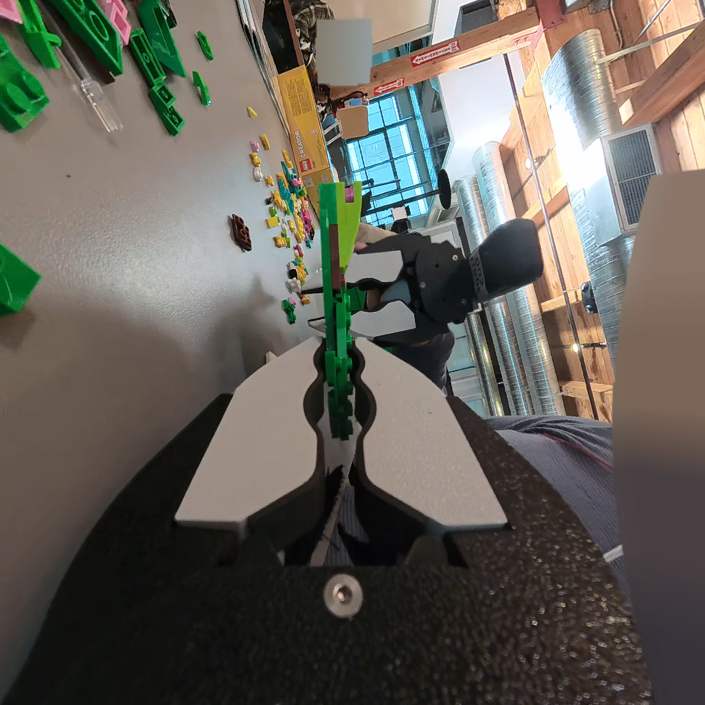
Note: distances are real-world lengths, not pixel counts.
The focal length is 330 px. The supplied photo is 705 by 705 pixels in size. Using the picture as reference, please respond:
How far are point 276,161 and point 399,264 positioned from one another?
24.0cm

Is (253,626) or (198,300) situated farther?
(198,300)

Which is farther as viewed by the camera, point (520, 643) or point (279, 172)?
point (279, 172)

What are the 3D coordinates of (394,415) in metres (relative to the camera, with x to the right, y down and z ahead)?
(0.011, 0.017, 0.088)

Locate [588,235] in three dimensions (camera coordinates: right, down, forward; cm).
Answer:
(185.2, -91.6, 274.5)

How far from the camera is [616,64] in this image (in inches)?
123.76

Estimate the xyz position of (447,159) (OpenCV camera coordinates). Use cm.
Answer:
(138.8, -283.1, 507.7)

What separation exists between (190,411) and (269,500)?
0.060 m

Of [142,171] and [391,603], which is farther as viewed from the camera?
[142,171]

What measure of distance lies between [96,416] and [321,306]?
425 millimetres

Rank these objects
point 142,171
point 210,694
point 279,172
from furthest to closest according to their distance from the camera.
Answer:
point 279,172
point 142,171
point 210,694

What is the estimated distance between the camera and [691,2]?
2.526m

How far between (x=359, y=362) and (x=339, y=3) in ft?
17.614

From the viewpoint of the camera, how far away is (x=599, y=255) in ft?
8.773

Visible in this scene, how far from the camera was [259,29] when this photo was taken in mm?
542

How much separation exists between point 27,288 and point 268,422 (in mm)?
54

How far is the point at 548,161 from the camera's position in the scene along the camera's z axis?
4407 mm

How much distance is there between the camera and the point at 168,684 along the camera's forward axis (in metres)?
0.039

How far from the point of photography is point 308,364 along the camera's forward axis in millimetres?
107

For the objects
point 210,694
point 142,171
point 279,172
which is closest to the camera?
point 210,694

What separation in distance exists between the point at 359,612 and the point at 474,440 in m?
0.048

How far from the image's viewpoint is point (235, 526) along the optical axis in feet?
0.199

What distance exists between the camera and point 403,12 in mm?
4162
